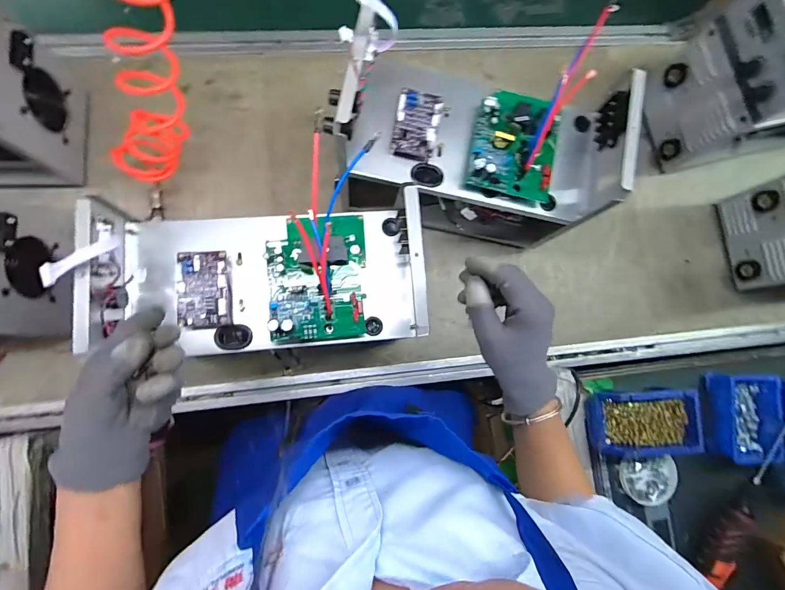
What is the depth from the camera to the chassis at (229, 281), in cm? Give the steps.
Opposite edges: (73, 281), (425, 266)
Physical size parallel to the image plane ≈ 43.5 cm
Size in the image = √((425 − 73)² + (281 − 266)²) = 352 px
Focal length ≈ 400 px
Depth = focal length × physical size ÷ size in the image = 400 × 43.5 ÷ 352 = 49.4 cm
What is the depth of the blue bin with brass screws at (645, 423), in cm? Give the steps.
Opposite edges: (586, 426), (702, 422)
Physical size parallel to the image plane ≈ 19.4 cm
Size in the image = √((702 − 586)² + (426 − 422)²) = 116 px
Depth = focal length × physical size ÷ size in the image = 400 × 19.4 ÷ 116 = 66.9 cm
